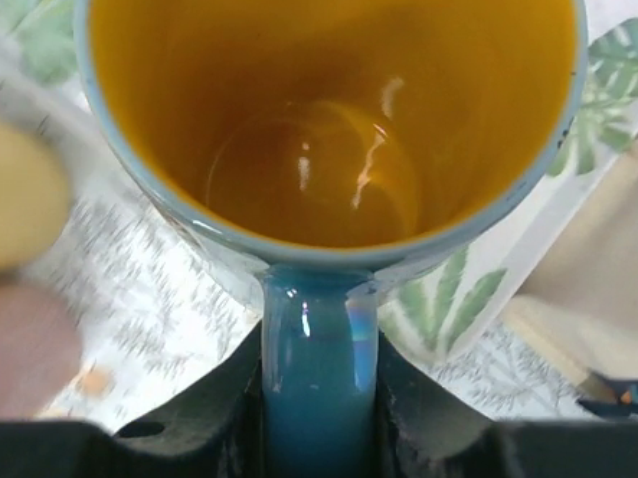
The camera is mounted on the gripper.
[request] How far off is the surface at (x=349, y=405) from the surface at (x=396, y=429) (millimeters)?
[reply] 22
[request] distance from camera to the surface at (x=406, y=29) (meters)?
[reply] 0.131
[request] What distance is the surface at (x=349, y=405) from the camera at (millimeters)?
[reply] 96
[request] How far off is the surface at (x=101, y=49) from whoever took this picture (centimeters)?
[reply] 8.9
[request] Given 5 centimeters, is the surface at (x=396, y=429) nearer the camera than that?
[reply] no
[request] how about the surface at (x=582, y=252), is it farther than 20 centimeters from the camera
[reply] yes
